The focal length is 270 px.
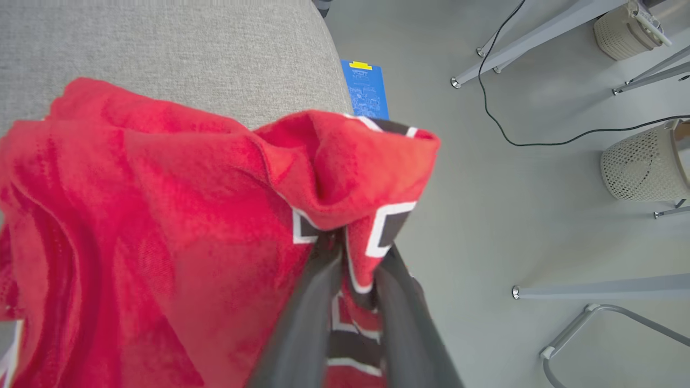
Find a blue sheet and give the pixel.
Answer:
(365, 89)

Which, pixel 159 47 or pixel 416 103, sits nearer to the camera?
pixel 159 47

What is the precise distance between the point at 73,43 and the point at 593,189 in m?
1.473

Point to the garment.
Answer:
[188,205]

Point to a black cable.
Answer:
(539, 144)

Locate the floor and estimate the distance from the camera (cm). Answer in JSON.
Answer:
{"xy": [512, 227], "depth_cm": 88.5}

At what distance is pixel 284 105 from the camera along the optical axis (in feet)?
0.704

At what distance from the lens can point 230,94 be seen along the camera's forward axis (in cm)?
19.5

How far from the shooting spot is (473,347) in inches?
29.13

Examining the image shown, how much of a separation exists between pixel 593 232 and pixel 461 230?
0.643 meters

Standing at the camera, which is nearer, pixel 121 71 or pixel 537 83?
pixel 121 71

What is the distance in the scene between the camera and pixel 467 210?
82.7 centimetres

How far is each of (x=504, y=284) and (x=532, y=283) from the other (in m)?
0.118

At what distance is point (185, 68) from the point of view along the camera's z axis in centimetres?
18.3

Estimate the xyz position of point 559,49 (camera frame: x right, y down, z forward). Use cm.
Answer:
(95.9, -63.4, 113.4)

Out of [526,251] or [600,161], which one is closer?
[526,251]

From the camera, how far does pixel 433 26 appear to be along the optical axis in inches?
37.29

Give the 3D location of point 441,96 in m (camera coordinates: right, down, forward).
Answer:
(0.331, -0.322, 0.893)

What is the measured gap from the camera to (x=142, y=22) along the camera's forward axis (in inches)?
6.96

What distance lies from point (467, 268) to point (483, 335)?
0.647 ft

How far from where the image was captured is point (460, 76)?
92.0 centimetres
